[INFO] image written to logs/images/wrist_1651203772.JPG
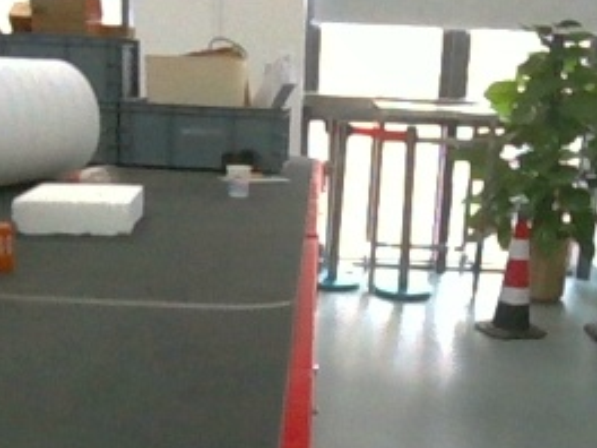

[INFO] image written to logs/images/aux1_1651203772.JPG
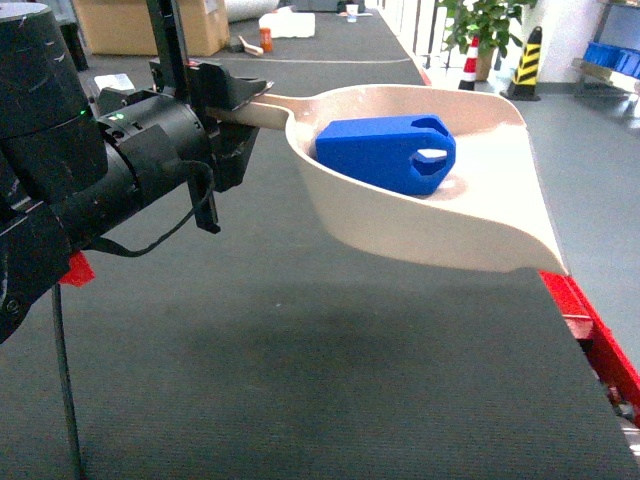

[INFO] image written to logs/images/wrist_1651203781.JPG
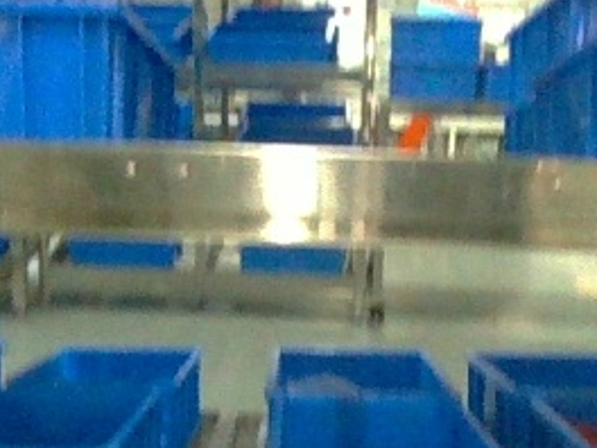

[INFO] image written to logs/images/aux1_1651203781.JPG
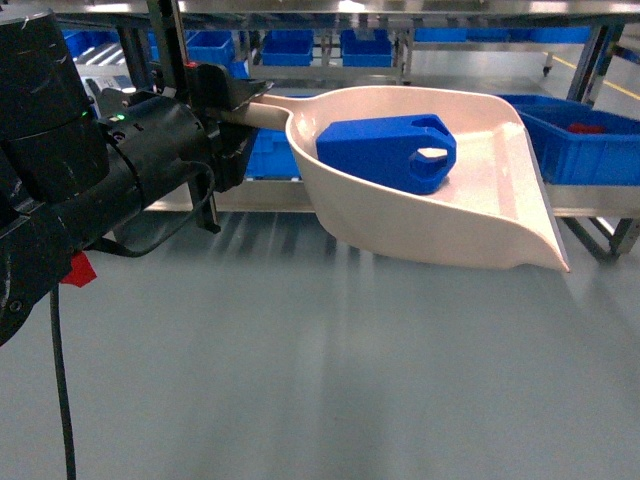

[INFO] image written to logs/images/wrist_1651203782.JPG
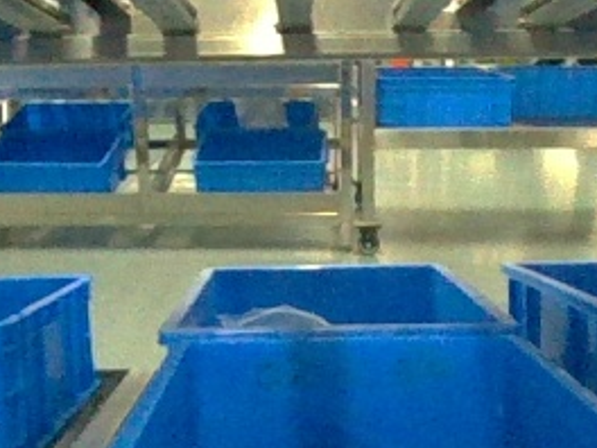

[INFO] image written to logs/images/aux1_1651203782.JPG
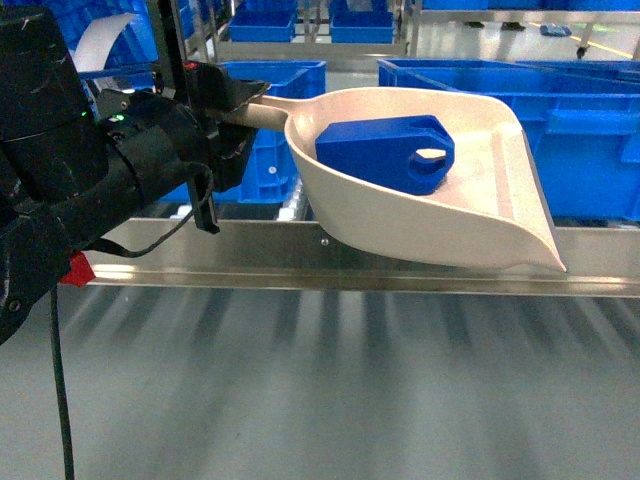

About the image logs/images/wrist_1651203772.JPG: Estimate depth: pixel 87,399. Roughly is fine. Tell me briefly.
105 cm or so.
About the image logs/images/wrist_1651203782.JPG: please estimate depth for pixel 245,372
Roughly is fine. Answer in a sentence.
It's roughly 84 cm from the lens.
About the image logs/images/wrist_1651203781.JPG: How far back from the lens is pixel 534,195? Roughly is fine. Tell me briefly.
104 cm from the camera.
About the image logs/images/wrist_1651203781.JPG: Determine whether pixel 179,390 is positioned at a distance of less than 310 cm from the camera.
yep
